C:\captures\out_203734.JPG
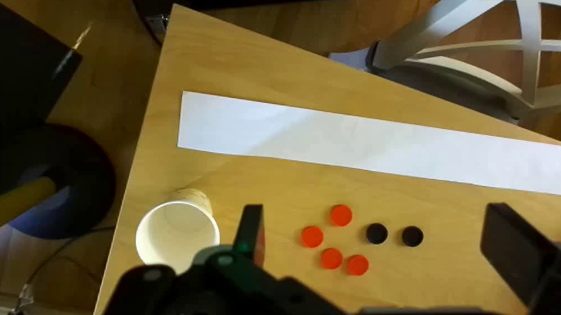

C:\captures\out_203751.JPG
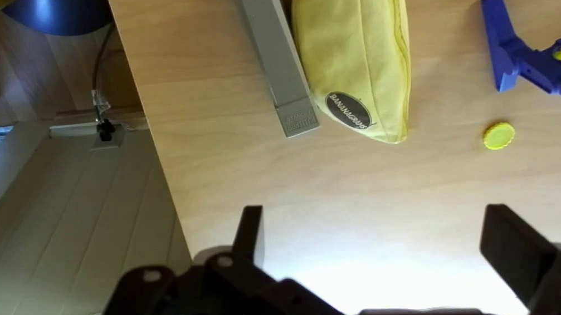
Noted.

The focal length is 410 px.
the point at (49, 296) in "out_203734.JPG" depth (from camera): 1325 millimeters.
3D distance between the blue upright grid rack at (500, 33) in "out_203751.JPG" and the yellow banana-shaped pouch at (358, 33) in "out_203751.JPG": 136 millimeters.
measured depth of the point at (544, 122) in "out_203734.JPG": 1392 millimeters.
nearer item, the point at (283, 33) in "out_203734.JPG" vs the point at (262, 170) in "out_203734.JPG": The point at (262, 170) in "out_203734.JPG".
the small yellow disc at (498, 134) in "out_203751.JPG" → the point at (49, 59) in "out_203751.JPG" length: 1092 millimeters.
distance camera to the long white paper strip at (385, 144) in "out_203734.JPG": 574 millimeters.
